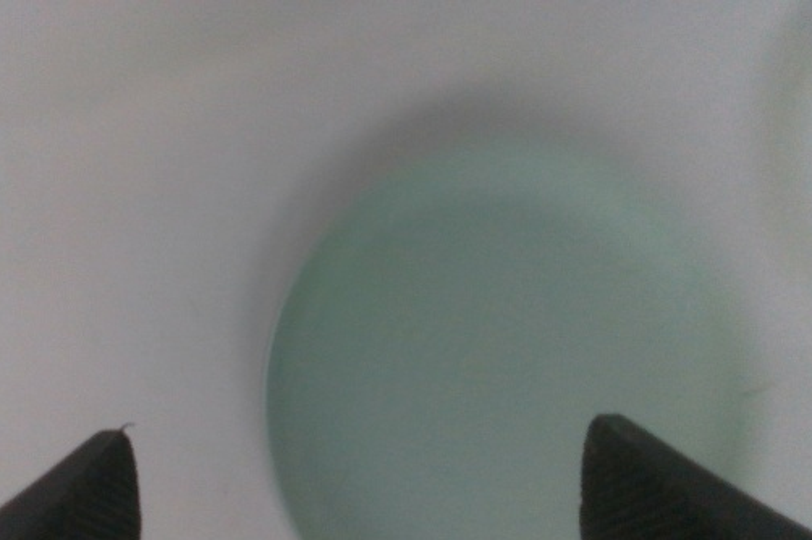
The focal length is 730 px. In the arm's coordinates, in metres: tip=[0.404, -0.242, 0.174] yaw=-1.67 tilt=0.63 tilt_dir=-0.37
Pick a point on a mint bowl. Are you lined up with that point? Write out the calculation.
Mint bowl: at (503, 358)
Going straight down, the gripper lands at: (277, 468)
Offset right in the image ≈ 0.089 m
Offset up in the image ≈ 0.038 m
Image right, in the arm's axes = (cos(yaw), sin(yaw)) = (cos(-1.67), sin(-1.67)) = (-0.099, -0.995)
Image up, in the arm's axes = (-sin(yaw), cos(yaw)) = (0.995, -0.099)
Move = offset right * image right + offset up * image up = 0.089 * (-0.099, -0.995) + 0.038 * (0.995, -0.099) = (0.029, -0.092) m
Goal = tip + move = (0.404, -0.242) + (0.029, -0.092) = (0.433, -0.334) m
Distance to move = sqrt(0.029^2 + (-0.092)^2) = 0.096 m
Lined up (within 0.02 m)? 0.096 >= 0.02, so no
